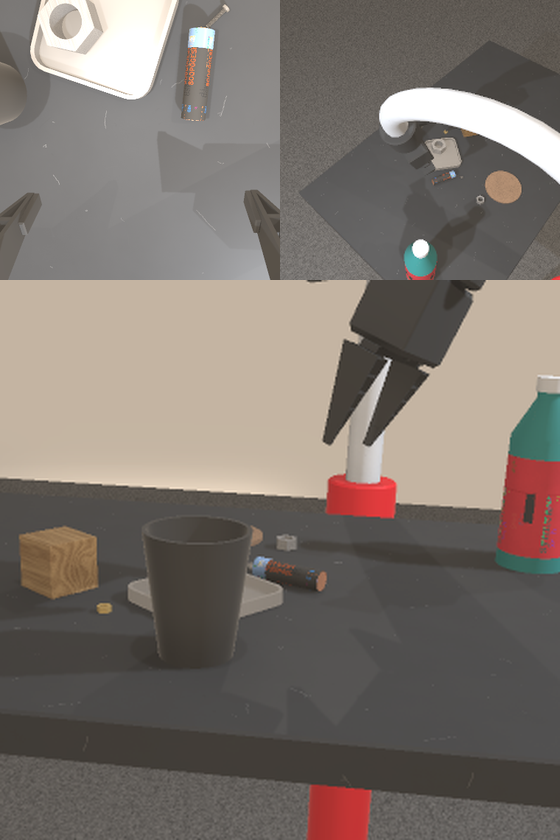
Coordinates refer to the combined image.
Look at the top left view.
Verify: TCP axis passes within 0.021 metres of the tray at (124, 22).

no

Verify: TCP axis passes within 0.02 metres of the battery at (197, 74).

no

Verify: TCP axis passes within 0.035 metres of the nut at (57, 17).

no

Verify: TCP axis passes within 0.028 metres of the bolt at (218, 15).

no

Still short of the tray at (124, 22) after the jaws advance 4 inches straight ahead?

yes

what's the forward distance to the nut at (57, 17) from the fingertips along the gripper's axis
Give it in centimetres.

15.4 centimetres

